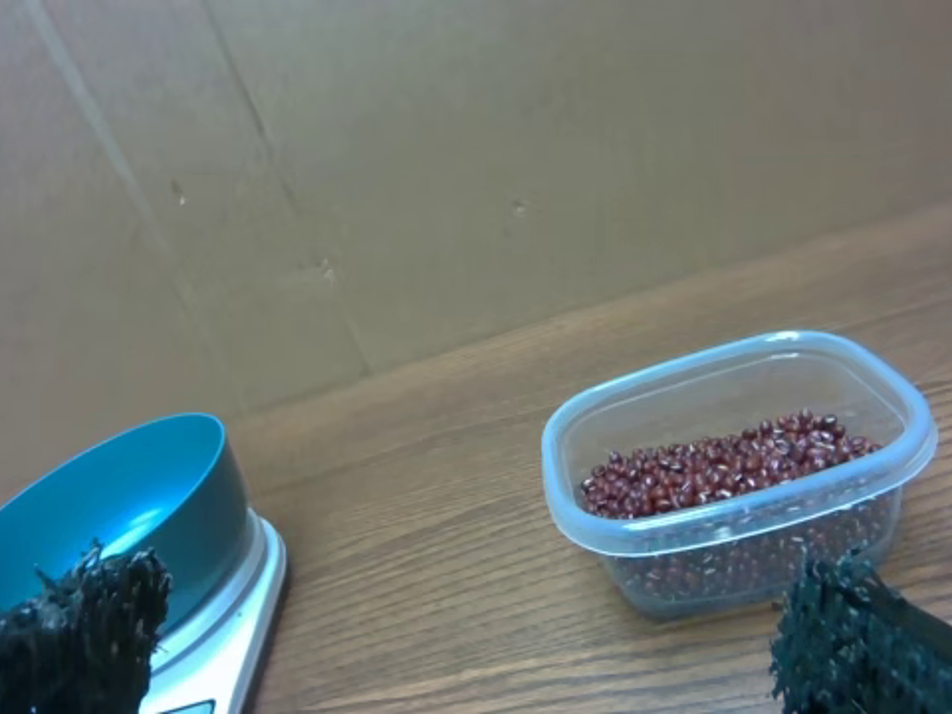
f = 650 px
Q: Quick check: width of the bowl located at (705, 558)?
A: about 5.9 in
Q: Which is farther out, the bowl located at (705, 558) or the scale located at (205, 657)?
A: the scale
